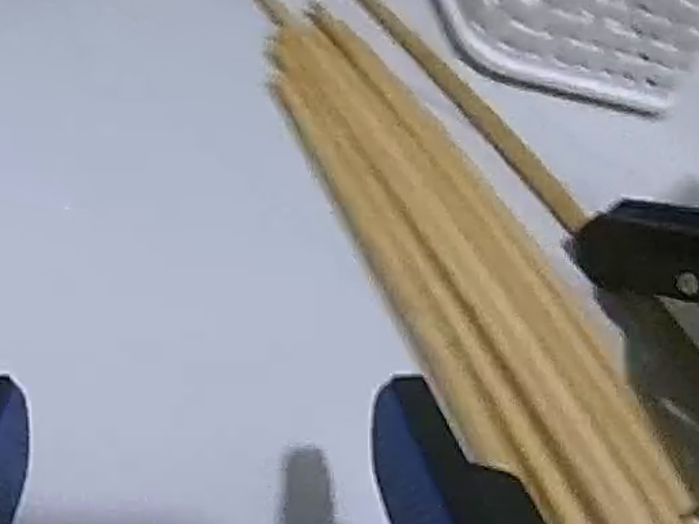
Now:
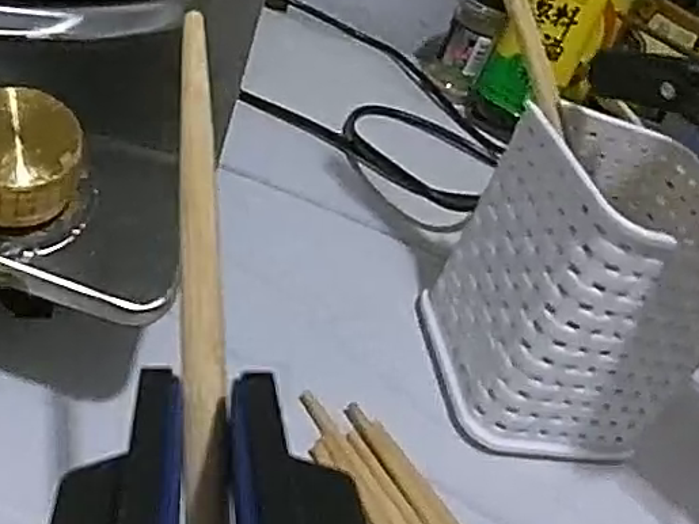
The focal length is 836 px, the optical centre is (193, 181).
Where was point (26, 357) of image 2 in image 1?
out of view
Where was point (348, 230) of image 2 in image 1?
out of view
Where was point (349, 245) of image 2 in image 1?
out of view
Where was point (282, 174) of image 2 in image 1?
out of view
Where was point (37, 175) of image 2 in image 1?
out of view
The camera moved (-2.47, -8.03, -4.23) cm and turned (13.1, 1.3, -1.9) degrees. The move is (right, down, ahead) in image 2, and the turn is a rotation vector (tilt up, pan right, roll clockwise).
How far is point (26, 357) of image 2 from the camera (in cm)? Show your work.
In image 1: out of view, so can't triangulate
Estimated depth ≈ 29.0 cm
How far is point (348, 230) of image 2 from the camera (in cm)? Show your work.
In image 1: out of view, so can't triangulate
Estimated depth ≈ 42.3 cm
